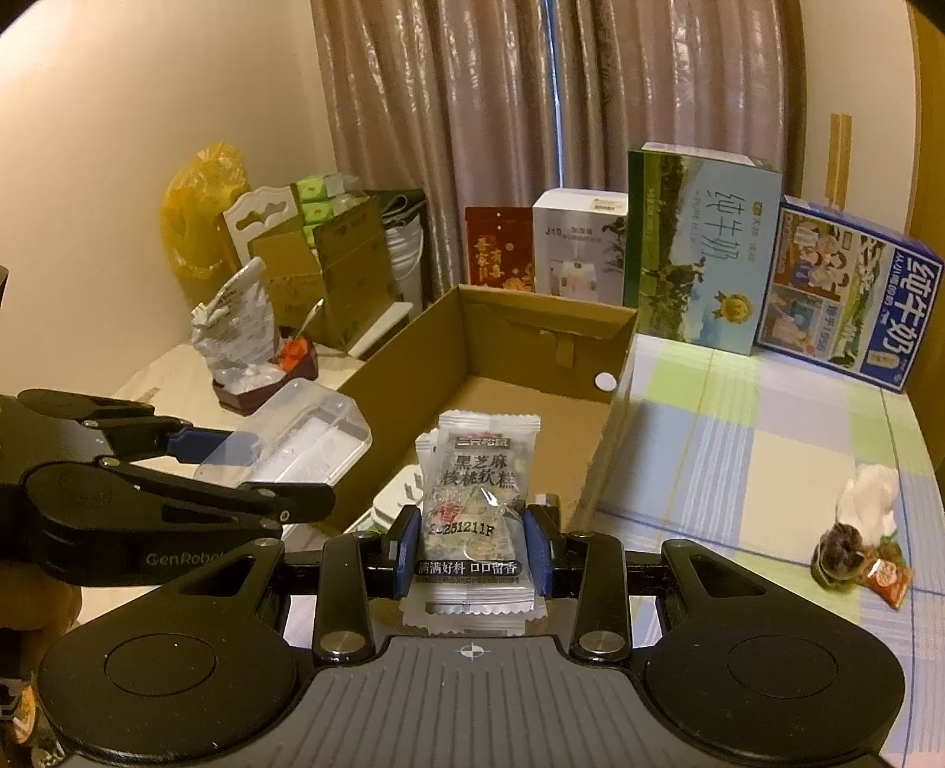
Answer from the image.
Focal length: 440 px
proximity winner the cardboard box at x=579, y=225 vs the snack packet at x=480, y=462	The snack packet.
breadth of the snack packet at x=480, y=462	3.1 cm.
